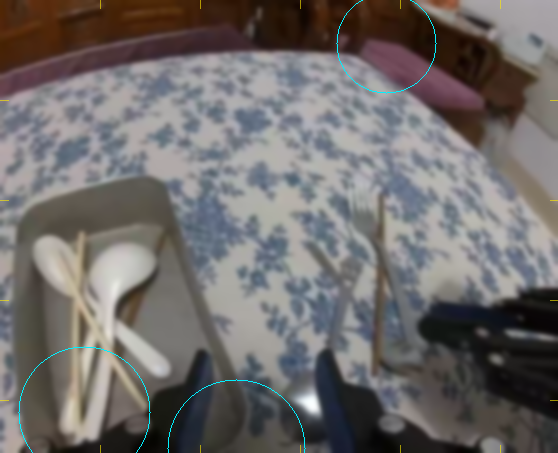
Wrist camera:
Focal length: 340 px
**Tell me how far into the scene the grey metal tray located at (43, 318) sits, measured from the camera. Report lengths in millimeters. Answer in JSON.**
{"answer_mm": 206}

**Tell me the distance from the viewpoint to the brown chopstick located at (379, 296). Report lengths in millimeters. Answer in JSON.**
{"answer_mm": 272}

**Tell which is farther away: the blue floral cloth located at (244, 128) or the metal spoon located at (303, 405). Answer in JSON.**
{"answer": "blue floral cloth"}

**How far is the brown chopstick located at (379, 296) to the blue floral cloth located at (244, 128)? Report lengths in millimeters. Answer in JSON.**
{"answer_mm": 265}

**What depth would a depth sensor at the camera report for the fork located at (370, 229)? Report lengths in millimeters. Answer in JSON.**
{"answer_mm": 327}

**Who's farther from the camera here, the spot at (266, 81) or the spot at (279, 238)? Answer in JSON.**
{"answer": "spot at (266, 81)"}

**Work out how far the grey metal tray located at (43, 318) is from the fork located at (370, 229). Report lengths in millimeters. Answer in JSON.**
{"answer_mm": 297}

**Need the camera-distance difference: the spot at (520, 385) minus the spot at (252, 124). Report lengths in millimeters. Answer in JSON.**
{"answer_mm": -316}

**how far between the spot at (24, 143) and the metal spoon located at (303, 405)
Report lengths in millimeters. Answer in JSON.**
{"answer_mm": 456}

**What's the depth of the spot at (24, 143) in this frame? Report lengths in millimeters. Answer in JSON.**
{"answer_mm": 360}

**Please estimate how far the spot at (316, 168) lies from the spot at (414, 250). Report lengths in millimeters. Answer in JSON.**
{"answer_mm": 140}

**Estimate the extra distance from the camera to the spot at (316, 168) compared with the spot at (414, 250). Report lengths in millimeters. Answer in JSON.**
{"answer_mm": 63}

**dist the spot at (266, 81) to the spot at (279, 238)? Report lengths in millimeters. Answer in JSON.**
{"answer_mm": 346}

